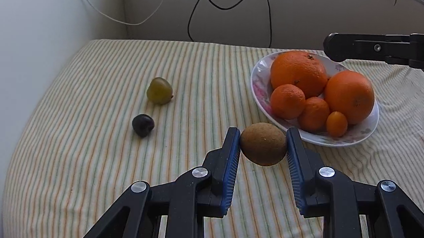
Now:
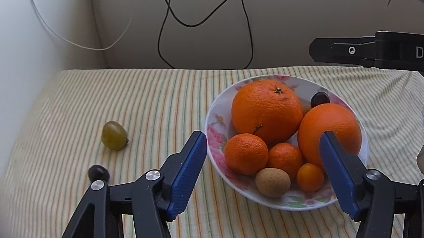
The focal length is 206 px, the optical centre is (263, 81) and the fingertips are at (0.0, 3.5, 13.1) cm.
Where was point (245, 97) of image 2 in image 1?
[284, 60]
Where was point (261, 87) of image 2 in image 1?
[296, 53]
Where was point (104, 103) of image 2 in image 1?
[144, 65]
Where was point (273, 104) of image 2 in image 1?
[307, 65]
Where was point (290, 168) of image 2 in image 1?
[322, 114]
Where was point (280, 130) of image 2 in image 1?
[313, 86]
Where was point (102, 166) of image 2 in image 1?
[148, 115]
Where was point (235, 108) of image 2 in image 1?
[274, 69]
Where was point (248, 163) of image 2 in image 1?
[291, 106]
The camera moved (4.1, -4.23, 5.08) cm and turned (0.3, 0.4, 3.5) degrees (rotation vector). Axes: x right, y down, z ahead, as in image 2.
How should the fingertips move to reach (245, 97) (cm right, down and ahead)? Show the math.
Same point in image 1: (284, 60)
Lens distortion: small
With the camera's turn undone = (284, 60) rotated by (-0.3, -0.4, -3.5) degrees = (281, 60)
Shift in y = 60 − 97 = -37 px
Pixels from centre = 60 − 81 = -21 px
Depth = (focal length × move down − pixels from centre × move ahead) / shift = (206 × (-4.23) − (-21) × 5.08) / (-37) = (-871.38 − (-106.68)) / (-37) = -764.7 / (-37) = 20.7 cm
Right of the camera = (x − centre x) × depth / focal length = (245 − 263) × 20.7 / 206 = -1.8 cm
Down from the camera = (y − centre y) × depth / focal length = (97 − 81) × 20.7 / 206 = 1.6 cm
From the fingertips = (right, down, depth) − fingertips = (-1.8, 1.6, 20.7) − (0.0, 3.5, 13.1) = (-1.8, -1.9, 7.6) cm
Between the fingers? no
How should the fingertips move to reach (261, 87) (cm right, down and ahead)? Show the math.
Same point in image 1: (296, 53)
Lens distortion: small
With the camera's turn undone = (296, 53) rotated by (-0.3, -0.4, -3.5) degrees = (293, 52)
Shift in y = 52 − 87 = -35 px
Pixels from centre = 52 − 81 = -29 px
Depth = (focal length × move down − pixels from centre × move ahead) / shift = (206 × (-4.23) − (-29) × 5.08) / (-35) = (-871.38 − (-147.32)) / (-35) = -724.06 / (-35) = 20.7 cm
Right of the camera = (x − centre x) × depth / focal length = (261 − 263) × 20.7 / 206 = -0.2 cm
Down from the camera = (y − centre y) × depth / focal length = (87 − 81) × 20.7 / 206 = 0.6 cm
From the fingertips = (right, down, depth) − fingertips = (-0.2, 0.6, 20.7) − (0.0, 3.5, 13.1) = (-0.2, -2.9, 7.6) cm
Between the fingers? no
